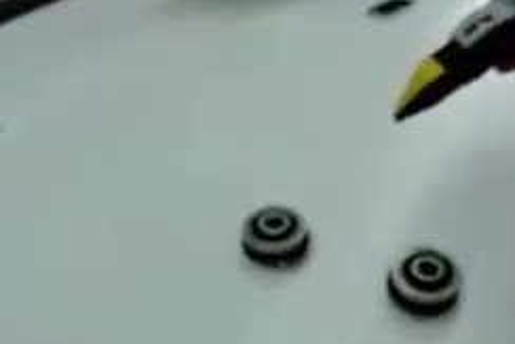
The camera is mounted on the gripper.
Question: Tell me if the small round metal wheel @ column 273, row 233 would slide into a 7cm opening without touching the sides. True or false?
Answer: true

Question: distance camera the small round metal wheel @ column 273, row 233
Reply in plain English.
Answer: Around 27.6cm.

